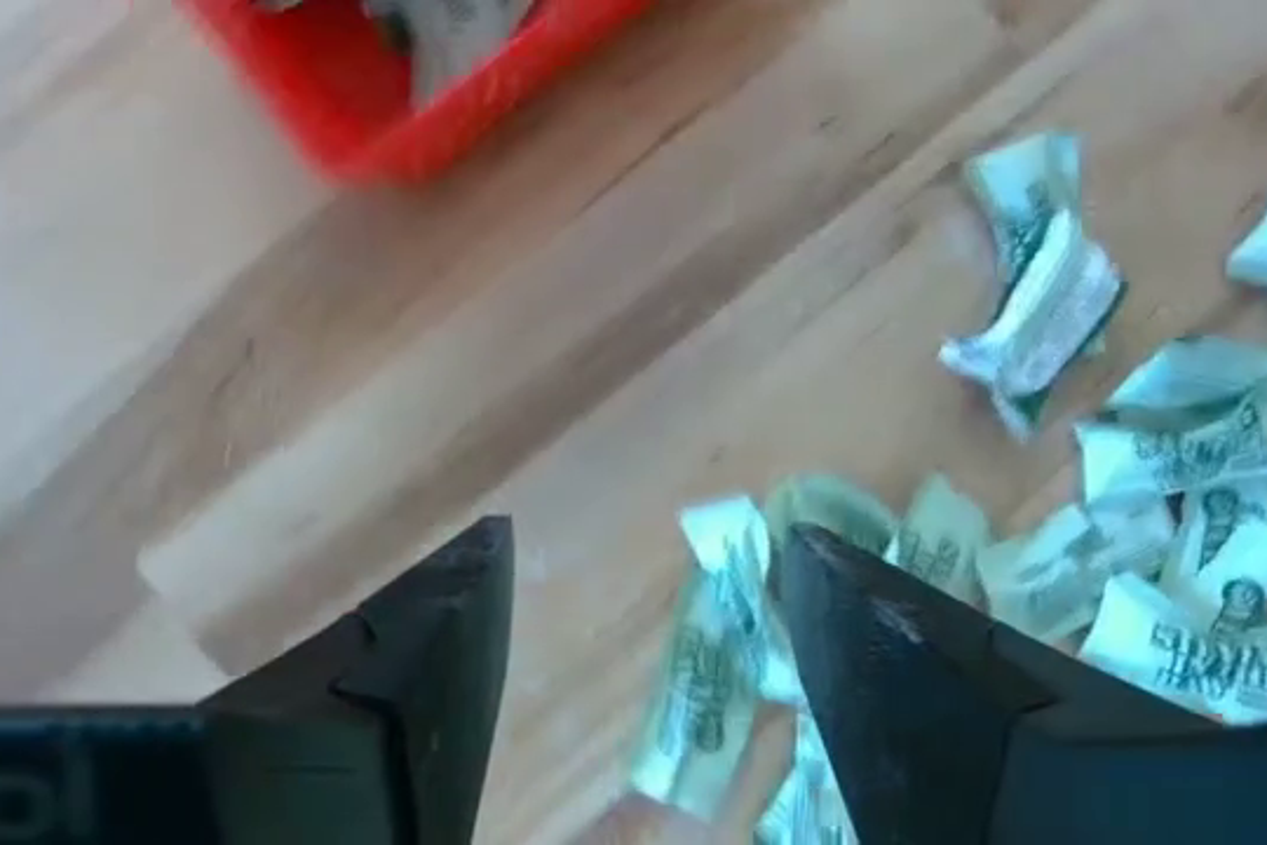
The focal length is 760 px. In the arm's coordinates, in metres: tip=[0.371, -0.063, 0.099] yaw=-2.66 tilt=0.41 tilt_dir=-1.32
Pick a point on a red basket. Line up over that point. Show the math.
Red basket: at (332, 78)
Going straight down, the gripper lands at: (593, 517)
Gap right in the image ≈ -0.070 m
Gap up in the image ≈ 0.116 m
Image right, in the arm's axes = (cos(yaw), sin(yaw)) = (cos(-2.66), sin(-2.66)) = (-0.886, -0.463)
Image up, in the arm's axes = (-sin(yaw), cos(yaw)) = (0.463, -0.886)
Move = gap right × image right + gap up × image up = -0.070 × (-0.886, -0.463) + 0.116 × (0.463, -0.886) = (0.116, -0.070) m
Target = tip + move = (0.371, -0.063) + (0.116, -0.070) = (0.487, -0.133) m
Length of the move = √(0.116² + (-0.070)²) = 0.135 m
Already lined up (within 0.02 m)? 0.135 ≥ 0.02, so no
